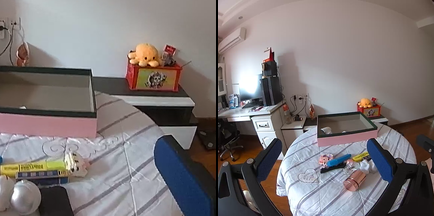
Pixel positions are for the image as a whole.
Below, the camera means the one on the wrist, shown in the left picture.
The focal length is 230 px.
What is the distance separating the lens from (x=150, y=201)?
31.7 centimetres

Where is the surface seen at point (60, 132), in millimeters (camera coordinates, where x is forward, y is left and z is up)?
(432, 88, -47)

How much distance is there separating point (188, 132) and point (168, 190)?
112.3 centimetres

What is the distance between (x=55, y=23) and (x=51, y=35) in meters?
0.087

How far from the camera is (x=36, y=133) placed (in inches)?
16.83

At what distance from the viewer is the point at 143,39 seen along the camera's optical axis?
148.0 centimetres

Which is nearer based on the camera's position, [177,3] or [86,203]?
[86,203]

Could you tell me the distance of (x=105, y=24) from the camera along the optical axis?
140.9 cm

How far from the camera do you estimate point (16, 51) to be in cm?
141.7

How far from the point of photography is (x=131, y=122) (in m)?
0.504

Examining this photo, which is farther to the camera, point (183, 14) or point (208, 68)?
point (208, 68)

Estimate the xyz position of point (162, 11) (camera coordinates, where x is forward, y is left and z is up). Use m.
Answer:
(1.406, -0.384, 0.612)

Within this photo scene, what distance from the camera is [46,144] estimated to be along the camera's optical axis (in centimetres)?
41.2

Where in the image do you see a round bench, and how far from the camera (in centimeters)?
(135, 189), 33.7 centimeters

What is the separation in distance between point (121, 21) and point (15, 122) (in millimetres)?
1185

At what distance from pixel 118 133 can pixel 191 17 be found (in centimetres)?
130.1

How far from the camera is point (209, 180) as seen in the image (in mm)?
80

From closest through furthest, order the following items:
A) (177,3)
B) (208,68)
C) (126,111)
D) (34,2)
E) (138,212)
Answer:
(138,212) < (126,111) < (34,2) < (177,3) < (208,68)
